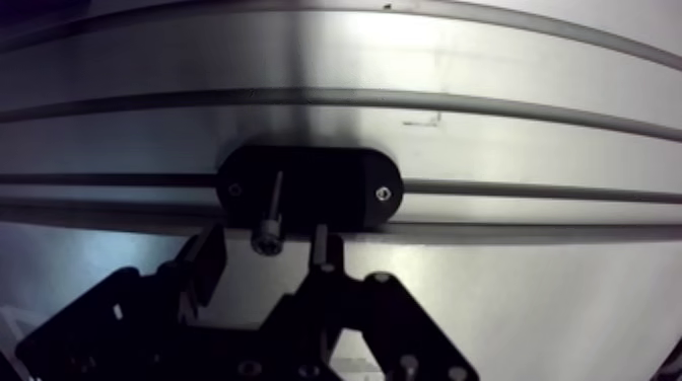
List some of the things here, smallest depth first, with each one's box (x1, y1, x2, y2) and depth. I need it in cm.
1. metal bolt: [252, 171, 283, 256]; 17.6 cm
2. metal bolt: [376, 186, 392, 202]; 21.1 cm
3. metal bolt: [227, 183, 243, 197]; 21.1 cm

